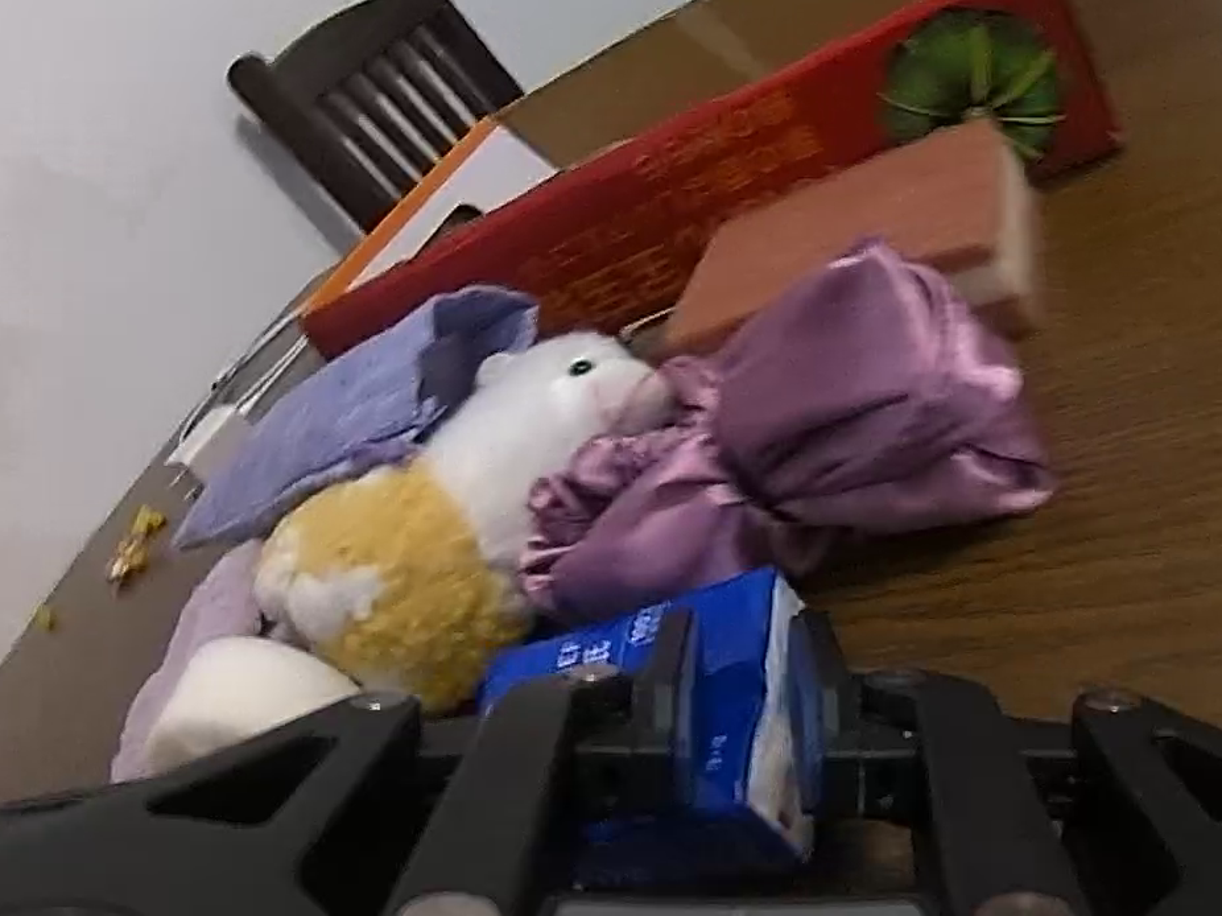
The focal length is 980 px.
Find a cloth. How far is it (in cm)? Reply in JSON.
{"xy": [859, 404], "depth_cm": 18.1}
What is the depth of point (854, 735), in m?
0.099
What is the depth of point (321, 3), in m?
1.046
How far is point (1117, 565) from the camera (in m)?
0.170
